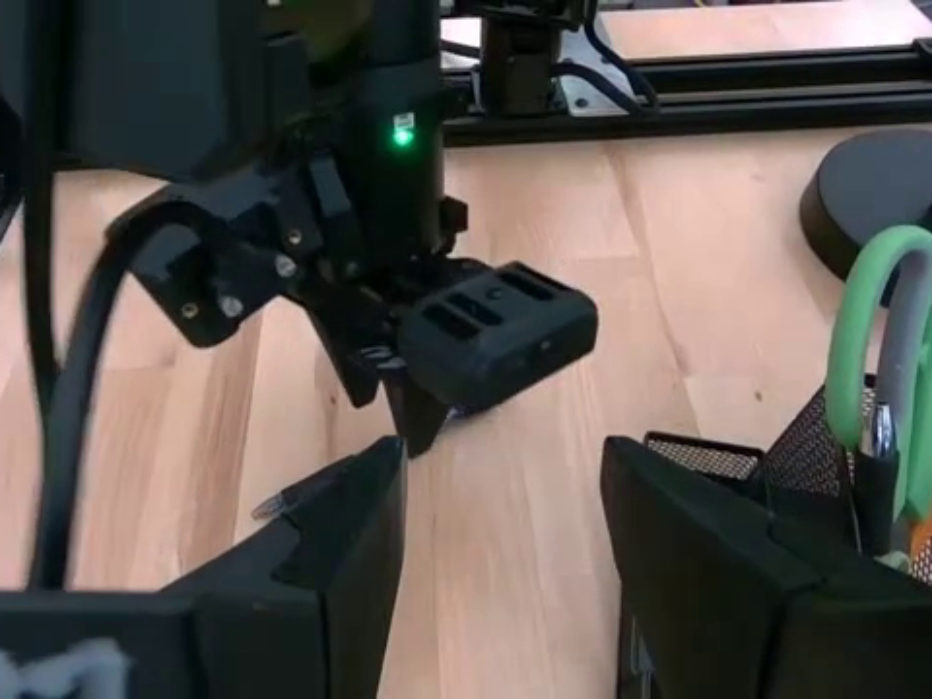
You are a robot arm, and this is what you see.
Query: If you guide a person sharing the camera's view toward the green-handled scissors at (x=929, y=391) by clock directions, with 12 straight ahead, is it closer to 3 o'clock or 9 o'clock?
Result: 3 o'clock
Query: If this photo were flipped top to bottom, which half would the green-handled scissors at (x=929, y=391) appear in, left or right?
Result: right
